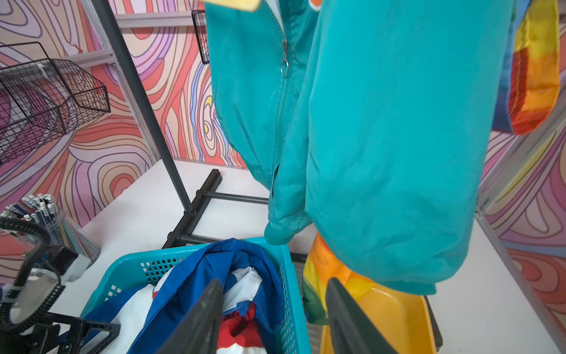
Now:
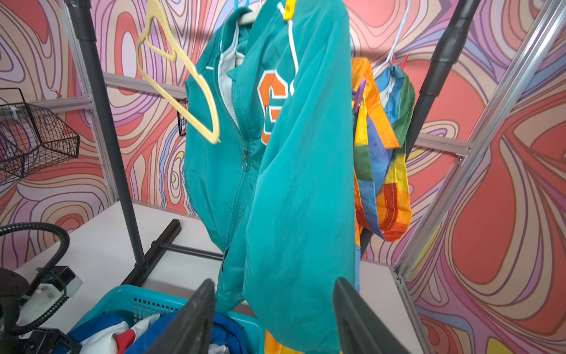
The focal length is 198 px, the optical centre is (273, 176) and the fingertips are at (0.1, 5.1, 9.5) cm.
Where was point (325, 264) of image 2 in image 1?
[436, 153]
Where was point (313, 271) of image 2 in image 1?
[414, 166]
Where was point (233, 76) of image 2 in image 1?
out of view
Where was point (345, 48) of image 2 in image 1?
out of view
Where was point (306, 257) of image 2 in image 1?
[403, 145]
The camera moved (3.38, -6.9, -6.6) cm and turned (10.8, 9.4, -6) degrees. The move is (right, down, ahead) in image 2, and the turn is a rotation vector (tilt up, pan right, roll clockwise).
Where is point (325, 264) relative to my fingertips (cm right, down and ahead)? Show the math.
Match in image 1: (436, 153)
Lens distortion: small
With the camera's turn undone = (436, 153) rotated by (-10.8, -9.4, 6) degrees = (388, 205)
Disparity in x = 388 - 325 = 63 px
Pixels from centre = 388 - 273 = 115 px
Depth = (focal length × move right - pixels from centre × move ahead) / disparity = (198 × 3.38 - 115 × (-6.6)) / 63 = (669.24 - (-759)) / 63 = 1428.24 / 63 = 22.7 cm
Right of the camera ≈ 5.9 cm
Down from the camera ≈ 9.4 cm
From the fingertips = (right, down, depth) - fingertips = (5.9, 9.4, 22.7) - (0.1, 5.1, 9.5) = (5.8, 4.3, 13.2) cm
Is that point where the fingertips would close? no
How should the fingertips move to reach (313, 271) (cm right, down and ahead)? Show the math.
Match in image 1: (414, 166)
Lens distortion: small
With the camera's turn undone = (414, 166) rotated by (-10.8, -9.4, 6) degrees = (370, 215)
Disparity in x = 370 - 313 = 57 px
Pixels from centre = 370 - 273 = 97 px
Depth = (focal length × move right - pixels from centre × move ahead) / disparity = (198 × 3.38 - 97 × (-6.6)) / 57 = (669.24 - (-640.2)) / 57 = 1309.44 / 57 = 23.0 cm
Right of the camera ≈ 4.6 cm
Down from the camera ≈ 10.2 cm
From the fingertips = (right, down, depth) - fingertips = (4.6, 10.2, 23.0) - (0.1, 5.1, 9.5) = (4.5, 5.1, 13.5) cm
Is that point where the fingertips would close? no
